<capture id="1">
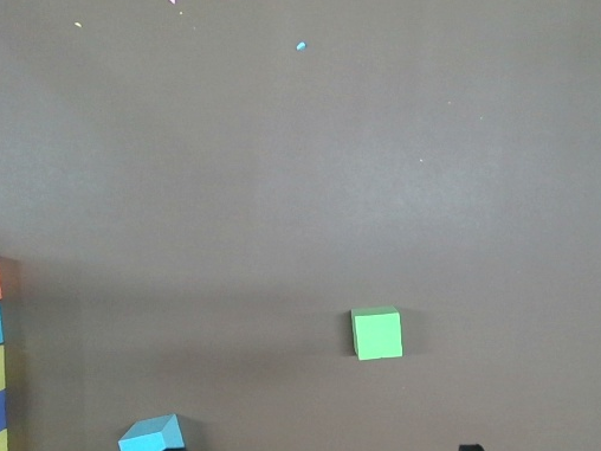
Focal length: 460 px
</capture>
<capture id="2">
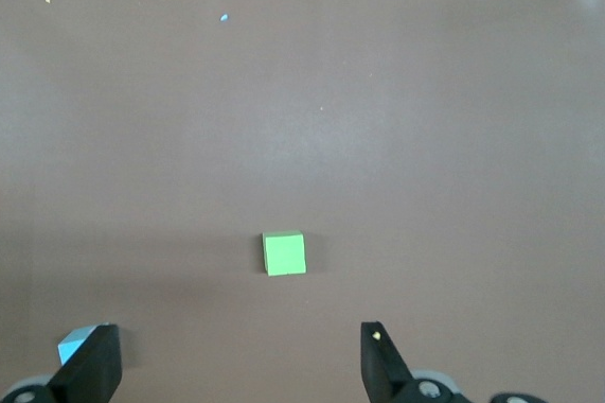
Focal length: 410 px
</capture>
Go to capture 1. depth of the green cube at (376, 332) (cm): 60.1
